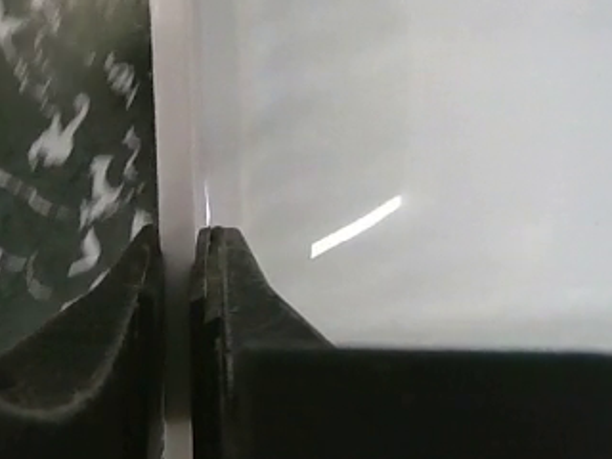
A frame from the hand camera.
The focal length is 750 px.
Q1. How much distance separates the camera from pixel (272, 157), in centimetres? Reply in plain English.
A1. It's 20.9 centimetres away.

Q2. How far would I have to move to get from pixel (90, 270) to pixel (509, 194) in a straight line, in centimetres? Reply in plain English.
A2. Somewhere around 12.3 centimetres.

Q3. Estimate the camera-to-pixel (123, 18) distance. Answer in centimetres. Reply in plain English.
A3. 19.4 centimetres, roughly.

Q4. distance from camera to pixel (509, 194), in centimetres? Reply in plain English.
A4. 22.1 centimetres or so.

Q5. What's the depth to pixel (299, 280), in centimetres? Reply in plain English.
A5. Estimated at 22.2 centimetres.

